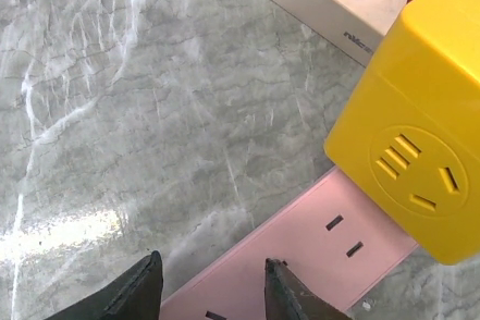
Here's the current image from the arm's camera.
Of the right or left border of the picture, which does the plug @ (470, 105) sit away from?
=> left
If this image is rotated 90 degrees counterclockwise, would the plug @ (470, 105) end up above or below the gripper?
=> above
